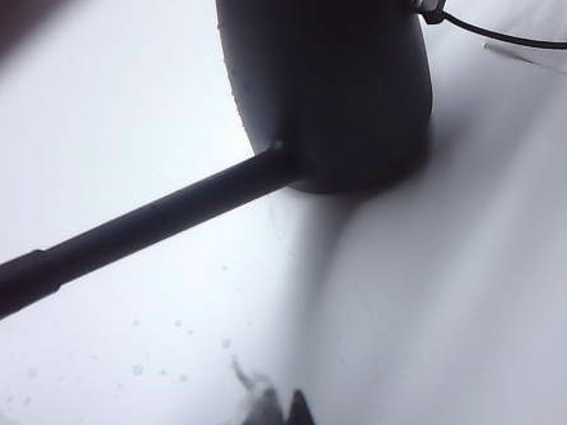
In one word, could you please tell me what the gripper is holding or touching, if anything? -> Nothing
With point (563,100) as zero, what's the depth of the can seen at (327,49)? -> Something like -3.8 inches.
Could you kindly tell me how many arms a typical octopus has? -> A typical octopus has eight arms.
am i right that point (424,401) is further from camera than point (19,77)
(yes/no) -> No.
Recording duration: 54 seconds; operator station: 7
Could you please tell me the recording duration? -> 54 seconds
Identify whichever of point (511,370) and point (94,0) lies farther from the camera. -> Point (94,0) lies farther out.
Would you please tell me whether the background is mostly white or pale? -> Yes, the background is mostly white and pale grey.
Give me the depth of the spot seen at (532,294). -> Its depth is about 13.8 inches.
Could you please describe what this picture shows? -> A dark, rounded object with a straight black rod in front of it is seen against a bright white surface with soft grey shadows and some small spots.
